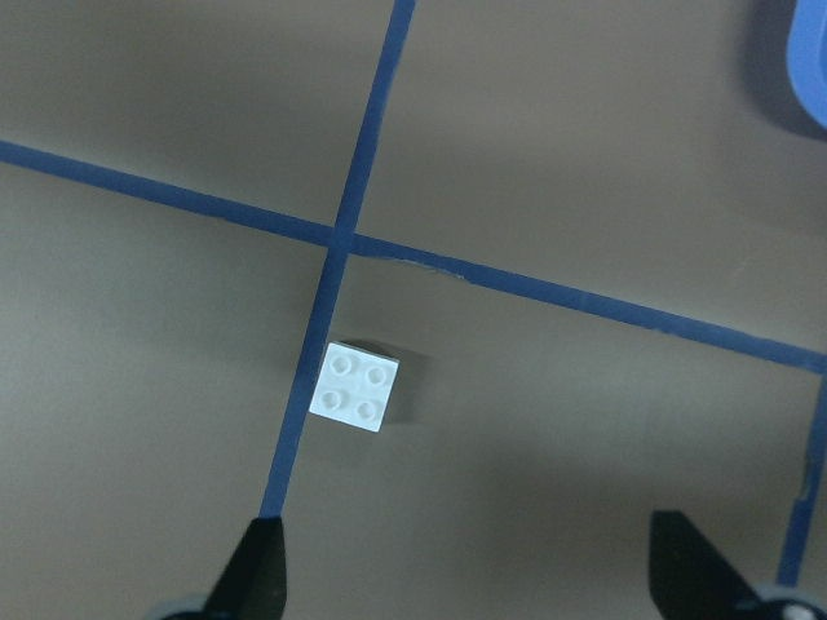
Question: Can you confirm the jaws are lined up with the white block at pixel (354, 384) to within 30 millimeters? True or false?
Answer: false

